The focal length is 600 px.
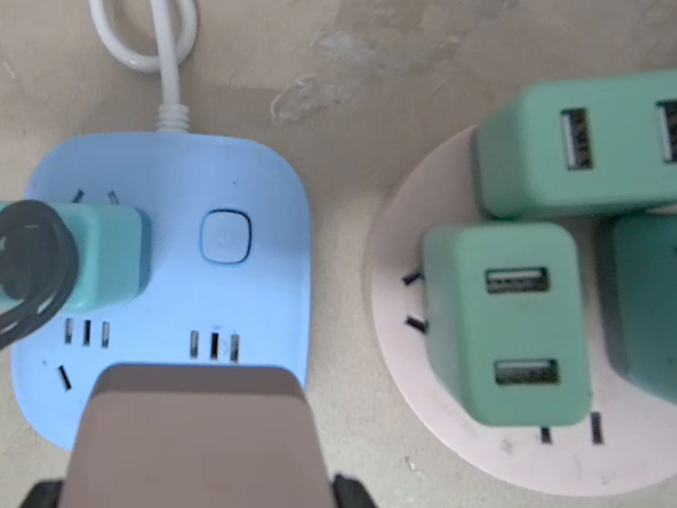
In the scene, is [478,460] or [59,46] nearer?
[478,460]

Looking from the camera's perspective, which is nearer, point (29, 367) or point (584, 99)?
point (584, 99)

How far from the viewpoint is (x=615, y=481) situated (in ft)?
0.627

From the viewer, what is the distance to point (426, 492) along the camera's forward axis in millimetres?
219

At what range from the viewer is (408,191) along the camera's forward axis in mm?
187

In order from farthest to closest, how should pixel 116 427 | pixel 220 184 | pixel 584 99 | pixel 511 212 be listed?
pixel 220 184
pixel 511 212
pixel 584 99
pixel 116 427

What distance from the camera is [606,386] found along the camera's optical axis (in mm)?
190

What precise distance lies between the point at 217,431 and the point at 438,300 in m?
0.079

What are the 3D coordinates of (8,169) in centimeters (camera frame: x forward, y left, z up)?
(21.2, 12.9, 3.0)

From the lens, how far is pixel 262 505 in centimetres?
8.5

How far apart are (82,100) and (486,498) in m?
0.189

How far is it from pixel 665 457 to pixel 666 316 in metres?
0.054

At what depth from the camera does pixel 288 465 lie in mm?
92

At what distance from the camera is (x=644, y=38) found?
217 mm

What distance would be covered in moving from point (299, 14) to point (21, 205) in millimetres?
127

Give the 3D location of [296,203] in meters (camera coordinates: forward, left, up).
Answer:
(0.186, 0.014, 0.015)

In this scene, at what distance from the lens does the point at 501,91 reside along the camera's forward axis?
0.709ft

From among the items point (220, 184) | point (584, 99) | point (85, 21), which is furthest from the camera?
point (85, 21)

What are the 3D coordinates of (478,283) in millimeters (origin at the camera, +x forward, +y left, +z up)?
(143, -28, -5)

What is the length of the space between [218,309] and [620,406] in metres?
0.111

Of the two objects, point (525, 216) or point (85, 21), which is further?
point (85, 21)

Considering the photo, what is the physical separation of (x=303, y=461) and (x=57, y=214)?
0.249 feet

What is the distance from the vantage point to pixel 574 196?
142 millimetres
